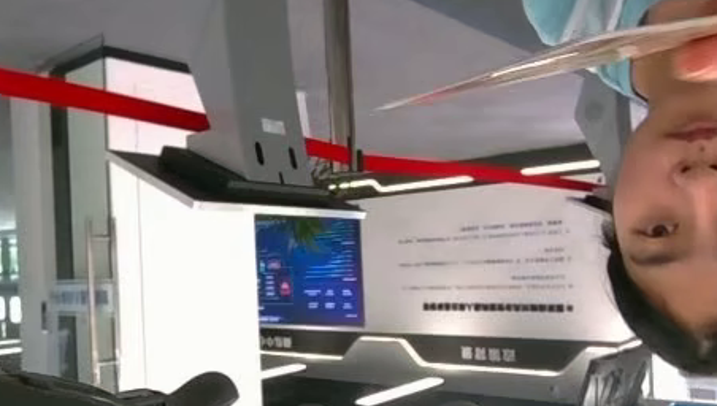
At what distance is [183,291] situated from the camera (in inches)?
130.00

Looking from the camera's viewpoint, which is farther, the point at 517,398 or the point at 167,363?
the point at 517,398

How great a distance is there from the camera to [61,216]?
3359 mm

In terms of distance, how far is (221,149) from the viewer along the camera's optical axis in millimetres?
1331

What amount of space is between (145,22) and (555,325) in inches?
172.32

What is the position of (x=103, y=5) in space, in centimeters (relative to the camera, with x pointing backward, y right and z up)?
(-274.4, -102.6, 79.1)

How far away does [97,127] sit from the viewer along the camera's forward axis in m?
3.201

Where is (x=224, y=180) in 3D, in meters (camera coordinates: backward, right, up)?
(-1.256, -0.249, 0.041)

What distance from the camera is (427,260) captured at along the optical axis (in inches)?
261.46

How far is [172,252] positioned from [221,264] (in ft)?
0.953

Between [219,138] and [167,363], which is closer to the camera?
[219,138]

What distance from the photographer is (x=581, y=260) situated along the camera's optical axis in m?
5.900

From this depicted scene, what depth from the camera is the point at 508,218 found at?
6.281 m

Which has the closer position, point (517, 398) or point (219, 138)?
point (219, 138)

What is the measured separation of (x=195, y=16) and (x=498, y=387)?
5.294 m

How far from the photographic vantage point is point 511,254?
20.399 feet

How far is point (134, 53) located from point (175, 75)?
0.714 feet
